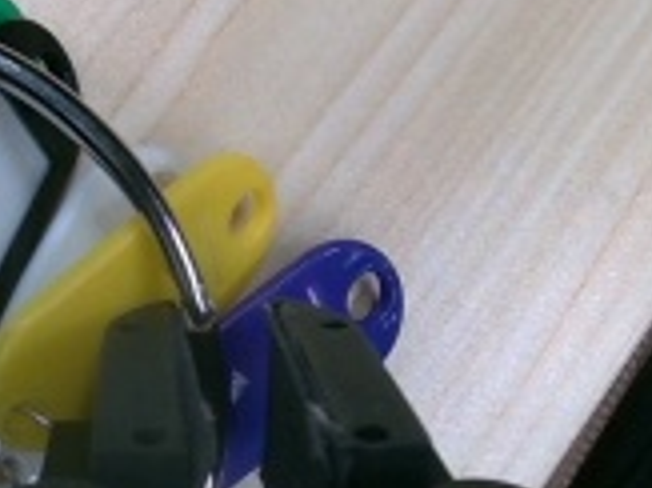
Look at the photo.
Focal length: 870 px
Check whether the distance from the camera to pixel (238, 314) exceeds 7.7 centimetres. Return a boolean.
true

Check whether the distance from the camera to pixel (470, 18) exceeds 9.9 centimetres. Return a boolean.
true

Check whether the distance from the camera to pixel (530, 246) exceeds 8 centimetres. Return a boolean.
true

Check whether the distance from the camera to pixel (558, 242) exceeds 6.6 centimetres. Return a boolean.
true

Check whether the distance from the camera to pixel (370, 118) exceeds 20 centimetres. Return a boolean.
false

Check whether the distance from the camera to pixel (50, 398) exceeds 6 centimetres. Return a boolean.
true

